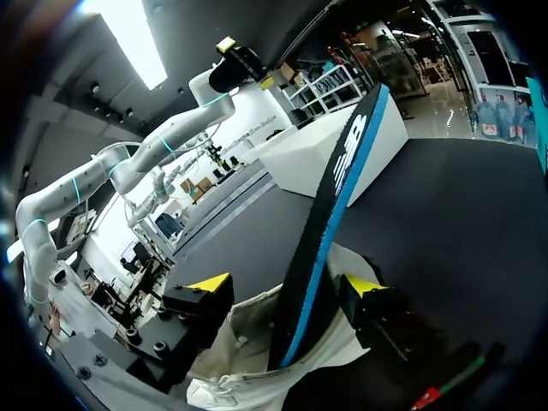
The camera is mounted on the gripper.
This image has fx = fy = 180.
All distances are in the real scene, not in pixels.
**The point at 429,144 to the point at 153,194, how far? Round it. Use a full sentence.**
A string stretched from the point at 429,144 to the point at 153,194 would measure 191cm.

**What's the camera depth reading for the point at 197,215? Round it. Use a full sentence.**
The point at 197,215 appears at a camera distance of 159cm.

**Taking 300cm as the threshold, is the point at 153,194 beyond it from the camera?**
no

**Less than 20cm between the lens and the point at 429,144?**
no

